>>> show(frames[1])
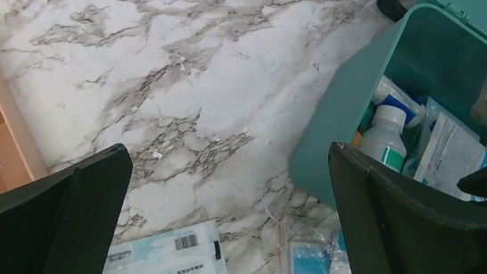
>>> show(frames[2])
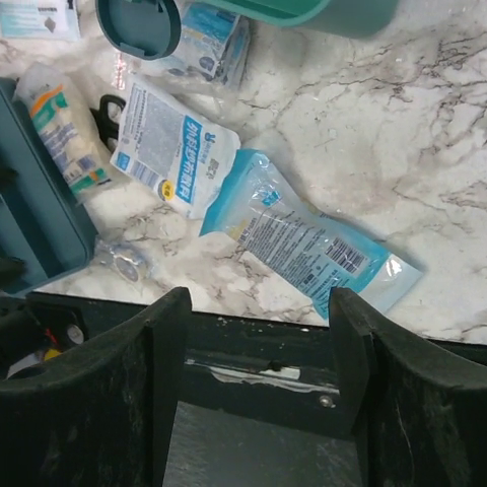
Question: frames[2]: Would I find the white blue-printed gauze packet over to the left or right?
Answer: Right

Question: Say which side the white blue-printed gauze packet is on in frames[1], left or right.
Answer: Left

